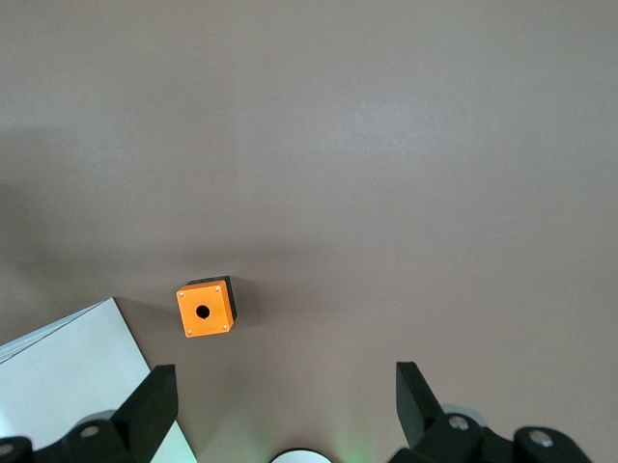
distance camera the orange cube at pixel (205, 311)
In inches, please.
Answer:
23.4 in
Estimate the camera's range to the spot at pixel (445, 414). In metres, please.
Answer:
0.108 m
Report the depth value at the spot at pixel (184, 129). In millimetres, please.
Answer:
604 mm
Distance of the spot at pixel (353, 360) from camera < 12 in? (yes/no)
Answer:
No
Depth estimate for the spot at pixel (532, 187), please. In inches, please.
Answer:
23.9 in
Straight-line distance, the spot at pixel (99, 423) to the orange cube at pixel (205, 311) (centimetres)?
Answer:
50.6 cm
